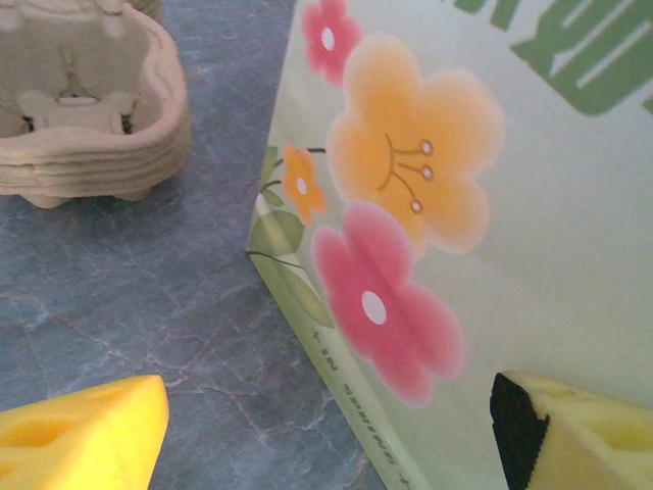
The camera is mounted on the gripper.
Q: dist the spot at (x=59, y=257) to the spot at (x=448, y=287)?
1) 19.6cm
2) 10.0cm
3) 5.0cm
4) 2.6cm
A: 1)
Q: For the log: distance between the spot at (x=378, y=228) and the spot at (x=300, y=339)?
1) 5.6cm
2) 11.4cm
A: 2)
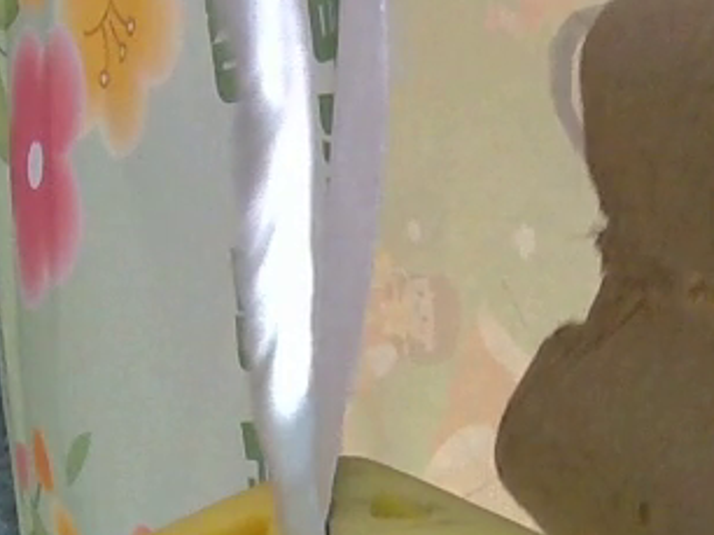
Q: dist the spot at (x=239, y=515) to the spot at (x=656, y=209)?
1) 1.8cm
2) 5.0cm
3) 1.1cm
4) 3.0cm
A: 2)
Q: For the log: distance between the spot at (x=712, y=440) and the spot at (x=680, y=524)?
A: 0.8cm
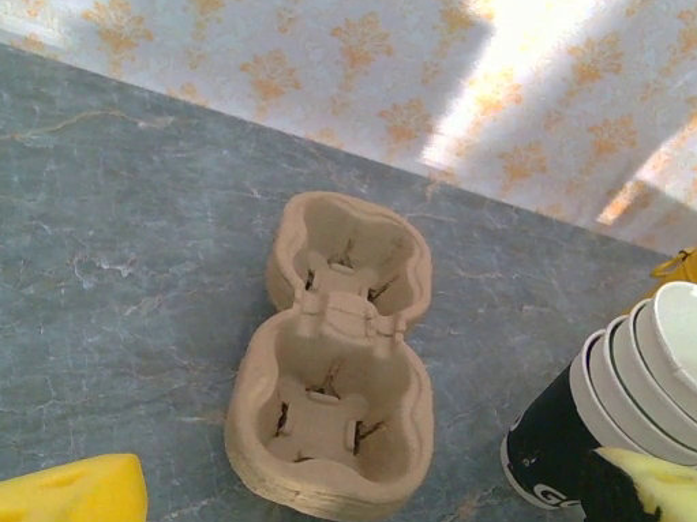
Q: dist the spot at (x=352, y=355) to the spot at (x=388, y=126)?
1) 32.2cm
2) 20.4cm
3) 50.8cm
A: 1)
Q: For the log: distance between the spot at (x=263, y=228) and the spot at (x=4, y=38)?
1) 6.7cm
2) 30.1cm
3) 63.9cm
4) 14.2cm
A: 2)
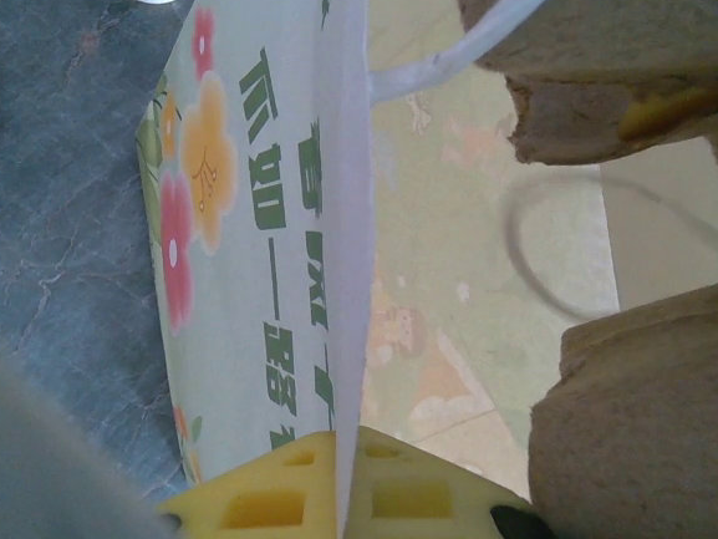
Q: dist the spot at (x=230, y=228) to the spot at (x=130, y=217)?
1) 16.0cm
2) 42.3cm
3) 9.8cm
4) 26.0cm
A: 1)
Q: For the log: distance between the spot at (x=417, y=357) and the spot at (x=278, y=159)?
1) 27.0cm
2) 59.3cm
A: 1)
